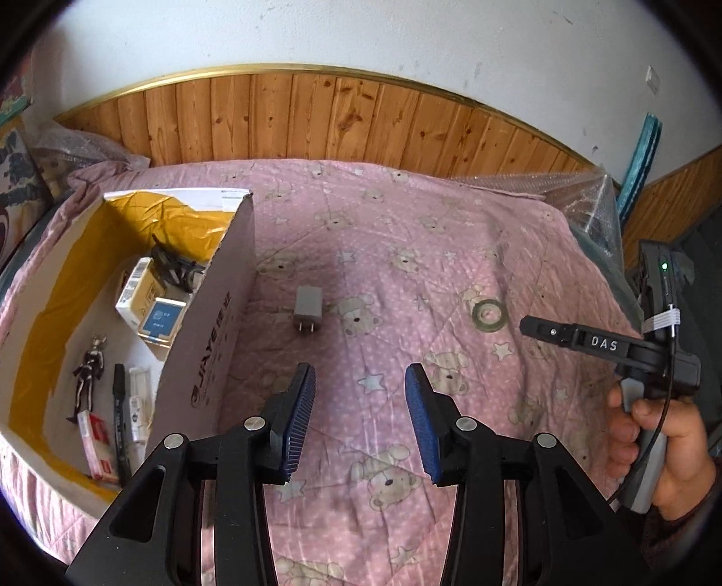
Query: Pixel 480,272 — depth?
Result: I'd estimate 41.2 cm.
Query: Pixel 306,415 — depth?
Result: I'd estimate 9.9 cm.
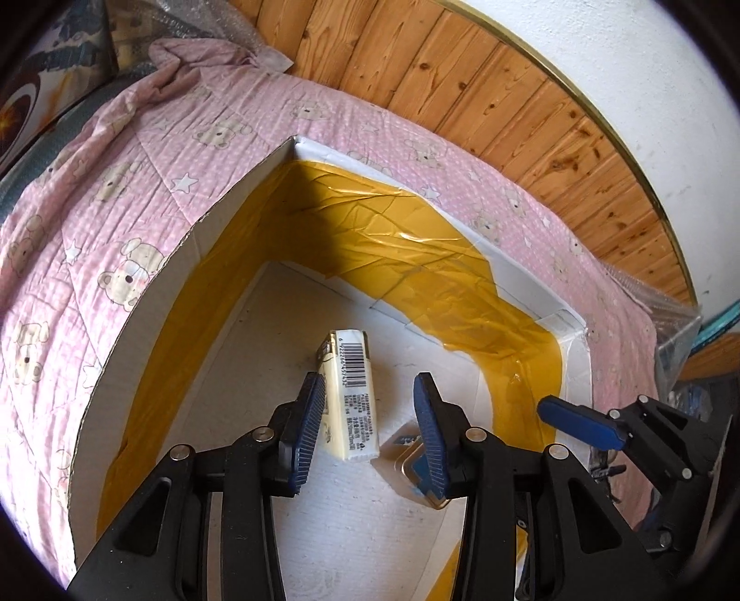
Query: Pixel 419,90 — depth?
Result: I'd estimate 35.4 cm.
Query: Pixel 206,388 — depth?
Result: I'd estimate 16.4 cm.
